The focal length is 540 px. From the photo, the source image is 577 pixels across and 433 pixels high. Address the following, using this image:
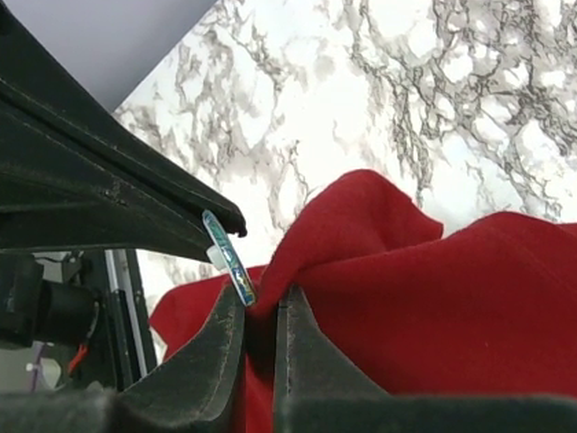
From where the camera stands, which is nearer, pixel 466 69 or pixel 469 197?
pixel 469 197

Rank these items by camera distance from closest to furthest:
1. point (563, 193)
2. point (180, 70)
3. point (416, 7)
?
point (563, 193), point (416, 7), point (180, 70)

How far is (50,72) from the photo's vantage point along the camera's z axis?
0.132m

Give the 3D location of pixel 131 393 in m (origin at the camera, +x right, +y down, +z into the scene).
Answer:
(-0.022, 0.025, 0.076)

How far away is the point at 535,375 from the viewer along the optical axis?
0.596 ft

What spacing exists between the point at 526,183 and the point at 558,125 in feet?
0.132

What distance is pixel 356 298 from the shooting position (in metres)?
0.153

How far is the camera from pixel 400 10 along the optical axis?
0.441 metres

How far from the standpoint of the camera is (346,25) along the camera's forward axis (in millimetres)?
474

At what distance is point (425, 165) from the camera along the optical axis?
38.3cm

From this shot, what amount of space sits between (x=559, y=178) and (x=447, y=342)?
202mm

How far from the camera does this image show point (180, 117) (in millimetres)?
592

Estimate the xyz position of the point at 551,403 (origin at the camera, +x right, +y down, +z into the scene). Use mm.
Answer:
(17, 12, 33)

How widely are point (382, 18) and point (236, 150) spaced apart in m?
0.176

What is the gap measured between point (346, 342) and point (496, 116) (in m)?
0.262

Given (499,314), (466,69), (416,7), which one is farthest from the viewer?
(416,7)

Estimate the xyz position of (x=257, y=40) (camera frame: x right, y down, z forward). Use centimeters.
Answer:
(-3.1, -17.7, 54.7)

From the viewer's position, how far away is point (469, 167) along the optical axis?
1.186 ft

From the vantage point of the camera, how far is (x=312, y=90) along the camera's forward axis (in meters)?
0.477

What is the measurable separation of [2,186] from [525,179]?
294mm

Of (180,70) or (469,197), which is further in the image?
(180,70)

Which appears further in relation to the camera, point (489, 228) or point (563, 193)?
point (563, 193)

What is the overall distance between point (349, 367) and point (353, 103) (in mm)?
375
